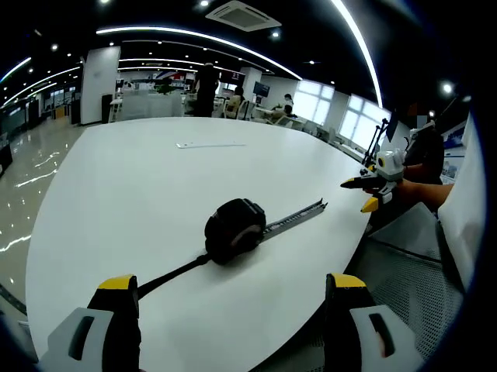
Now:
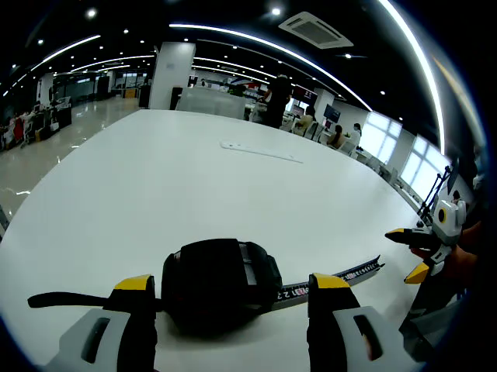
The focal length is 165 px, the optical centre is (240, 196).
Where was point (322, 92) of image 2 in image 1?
[249, 70]
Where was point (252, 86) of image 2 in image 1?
[178, 77]
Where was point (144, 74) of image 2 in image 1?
[71, 88]
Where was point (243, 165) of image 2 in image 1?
[203, 158]
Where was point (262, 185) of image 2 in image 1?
[223, 170]
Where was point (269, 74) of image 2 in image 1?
[194, 62]
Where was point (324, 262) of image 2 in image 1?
[282, 209]
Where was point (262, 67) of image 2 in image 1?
[187, 56]
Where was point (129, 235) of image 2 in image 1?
[154, 229]
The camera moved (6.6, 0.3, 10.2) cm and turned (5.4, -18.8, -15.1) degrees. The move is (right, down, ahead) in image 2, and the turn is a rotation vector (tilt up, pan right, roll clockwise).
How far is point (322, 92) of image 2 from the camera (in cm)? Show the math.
Match in image 1: (249, 70)
Lens distortion: too large to triangulate
Estimated depth: about 501.9 cm
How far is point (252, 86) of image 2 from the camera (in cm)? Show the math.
Match in image 1: (178, 77)
Lens distortion: too large to triangulate
Estimated depth: about 524.2 cm
